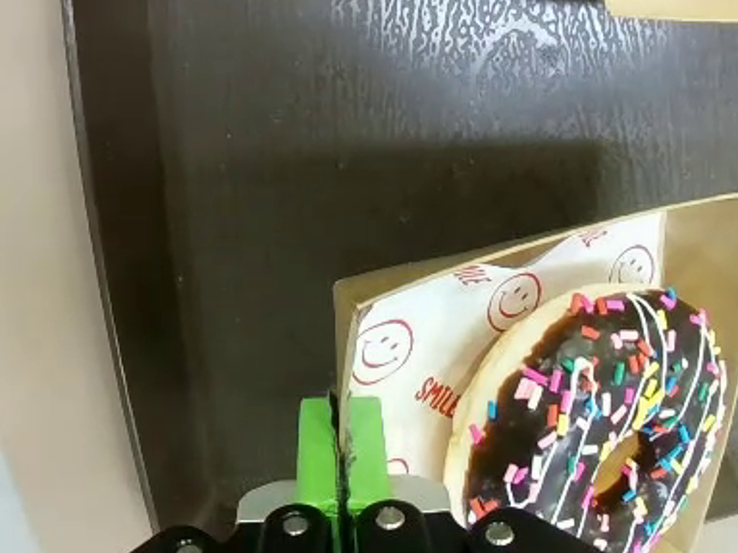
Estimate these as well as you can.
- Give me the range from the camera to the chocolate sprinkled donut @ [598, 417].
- It's about 16.0 cm away.
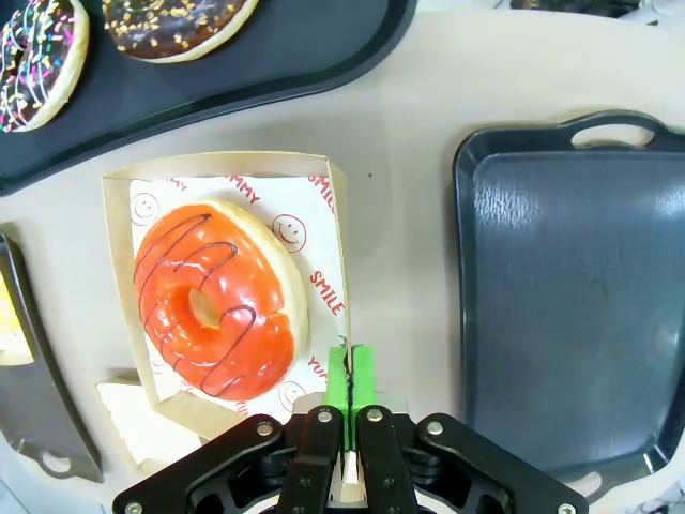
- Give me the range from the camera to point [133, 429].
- It's about 38.9 cm away.
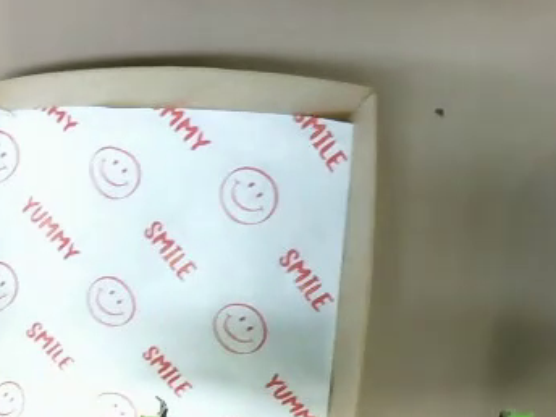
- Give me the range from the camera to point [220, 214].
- It's about 18.2 cm away.
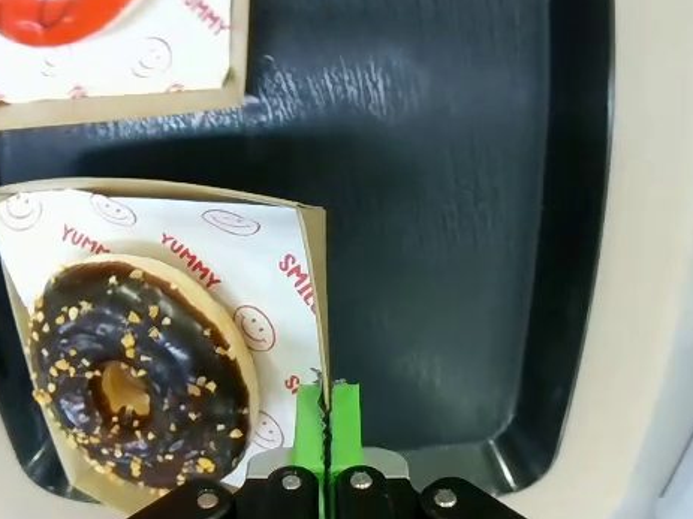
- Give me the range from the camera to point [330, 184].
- It's about 22.8 cm away.
